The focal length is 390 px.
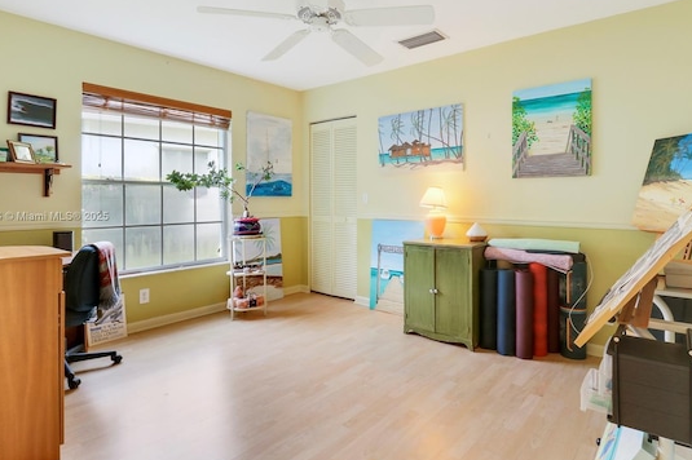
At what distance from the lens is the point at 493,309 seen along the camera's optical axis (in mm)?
3189

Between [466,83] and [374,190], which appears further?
[374,190]

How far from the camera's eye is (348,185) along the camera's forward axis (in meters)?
4.72

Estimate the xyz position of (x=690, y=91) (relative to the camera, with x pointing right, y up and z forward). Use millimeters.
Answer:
(2427, 981, 2633)

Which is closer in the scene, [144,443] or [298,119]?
[144,443]

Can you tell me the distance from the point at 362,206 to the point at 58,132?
2949 mm

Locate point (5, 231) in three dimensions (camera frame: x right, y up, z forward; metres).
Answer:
(-2.58, -0.01, 3.03)

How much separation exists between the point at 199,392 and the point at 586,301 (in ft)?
9.65

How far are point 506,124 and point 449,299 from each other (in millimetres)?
1658

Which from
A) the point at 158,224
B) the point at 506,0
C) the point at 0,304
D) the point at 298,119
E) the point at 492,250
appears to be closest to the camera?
the point at 0,304

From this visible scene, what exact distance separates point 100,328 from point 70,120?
1803mm

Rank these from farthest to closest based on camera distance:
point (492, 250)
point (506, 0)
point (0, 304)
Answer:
point (492, 250) → point (506, 0) → point (0, 304)

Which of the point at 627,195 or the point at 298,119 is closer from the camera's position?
the point at 627,195

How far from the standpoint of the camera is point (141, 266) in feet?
12.7

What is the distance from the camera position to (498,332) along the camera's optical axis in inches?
123

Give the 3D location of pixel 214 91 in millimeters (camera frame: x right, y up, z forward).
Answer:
(-1433, 1522, 4233)

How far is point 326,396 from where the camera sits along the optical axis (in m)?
2.49

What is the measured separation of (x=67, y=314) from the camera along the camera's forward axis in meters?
2.70

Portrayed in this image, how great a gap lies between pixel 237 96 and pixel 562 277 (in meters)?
3.78

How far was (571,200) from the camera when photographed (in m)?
3.17

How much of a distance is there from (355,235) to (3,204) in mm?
3207

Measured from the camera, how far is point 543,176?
3278 mm

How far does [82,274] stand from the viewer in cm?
265
